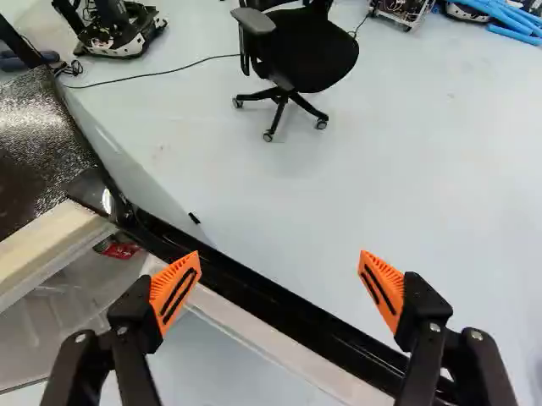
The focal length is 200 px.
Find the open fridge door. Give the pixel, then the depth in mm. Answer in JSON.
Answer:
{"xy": [279, 304], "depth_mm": 222}

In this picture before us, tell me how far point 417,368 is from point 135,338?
13.3cm

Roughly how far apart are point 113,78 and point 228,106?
0.982m

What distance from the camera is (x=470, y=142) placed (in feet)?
4.531

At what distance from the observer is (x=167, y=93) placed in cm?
149.8

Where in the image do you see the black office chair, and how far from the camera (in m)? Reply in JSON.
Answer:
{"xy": [313, 51], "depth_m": 0.982}

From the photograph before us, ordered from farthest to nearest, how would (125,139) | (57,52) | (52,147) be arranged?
(57,52)
(125,139)
(52,147)

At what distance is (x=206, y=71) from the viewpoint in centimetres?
161.0

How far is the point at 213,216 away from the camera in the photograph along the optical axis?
1.120m

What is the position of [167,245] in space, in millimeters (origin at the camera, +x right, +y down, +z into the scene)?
(-132, 40, 239)

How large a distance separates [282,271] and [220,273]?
32.05 inches

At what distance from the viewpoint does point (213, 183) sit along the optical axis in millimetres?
1205

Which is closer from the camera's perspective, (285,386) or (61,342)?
(61,342)

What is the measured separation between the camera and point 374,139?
1.360m

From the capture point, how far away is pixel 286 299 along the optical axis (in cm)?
22.6

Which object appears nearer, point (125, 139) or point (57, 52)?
point (125, 139)

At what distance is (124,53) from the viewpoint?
5.137 ft

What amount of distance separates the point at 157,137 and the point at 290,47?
38.69 inches

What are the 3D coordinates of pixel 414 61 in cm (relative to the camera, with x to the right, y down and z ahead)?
(118.9, -132.4, 172.6)
